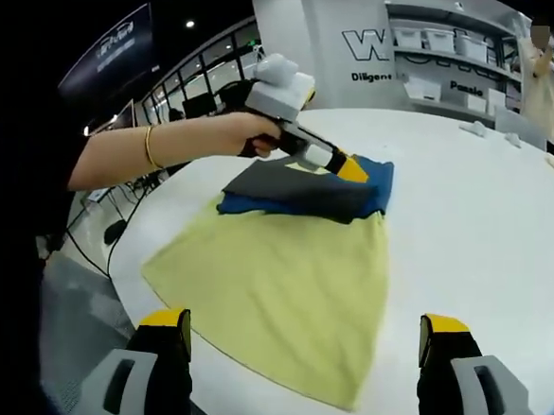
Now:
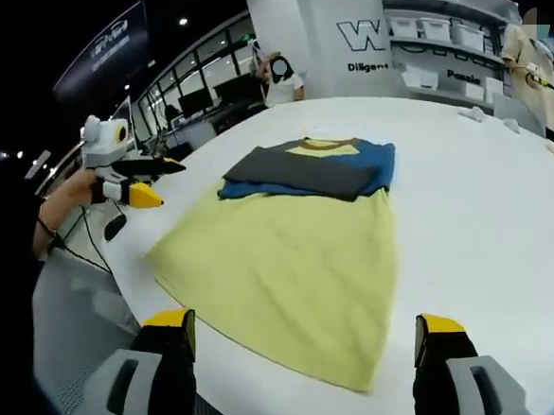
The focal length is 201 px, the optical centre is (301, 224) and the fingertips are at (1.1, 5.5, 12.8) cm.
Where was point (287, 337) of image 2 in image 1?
[279, 355]
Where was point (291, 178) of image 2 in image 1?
[289, 195]
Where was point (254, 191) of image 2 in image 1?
[252, 208]
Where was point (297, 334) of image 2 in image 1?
[289, 352]
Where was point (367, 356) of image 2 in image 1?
[354, 376]
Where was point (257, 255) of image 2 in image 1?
[253, 274]
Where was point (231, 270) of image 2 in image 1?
[228, 287]
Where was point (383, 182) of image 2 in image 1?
[379, 205]
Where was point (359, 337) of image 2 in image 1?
[347, 358]
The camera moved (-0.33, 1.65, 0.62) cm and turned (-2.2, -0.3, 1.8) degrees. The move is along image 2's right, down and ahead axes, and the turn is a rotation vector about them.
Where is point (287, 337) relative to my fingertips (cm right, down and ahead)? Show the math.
Same point in image 1: (279, 355)
Lens distortion: too large to triangulate
Depth by eye ≈ 15.1 cm
Right of the camera ≈ -1.2 cm
Down from the camera ≈ 9.6 cm
From the fingertips = (right, down, depth) - fingertips = (-1.2, 9.6, 15.1) - (1.1, 5.5, 12.8) = (-2.3, 4.1, 2.3) cm
Would closing now pinch that exact spot? no
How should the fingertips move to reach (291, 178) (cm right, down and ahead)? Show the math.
Same point in image 1: (289, 195)
Lens distortion: small
With the camera's turn undone = (289, 195) rotated by (2.2, 0.3, -1.8) degrees = (289, 187)
Parallax in y = 187 - 178 = 9 px, too small to triangulate
Depth by eye ≈ 32.7 cm
Right of the camera ≈ -1.8 cm
Down from the camera ≈ -7.7 cm
From the fingertips = (right, down, depth) - fingertips = (-1.8, -7.7, 32.7) - (1.1, 5.5, 12.8) = (-2.9, -13.2, 19.9) cm
Would closing now pinch that exact spot? no
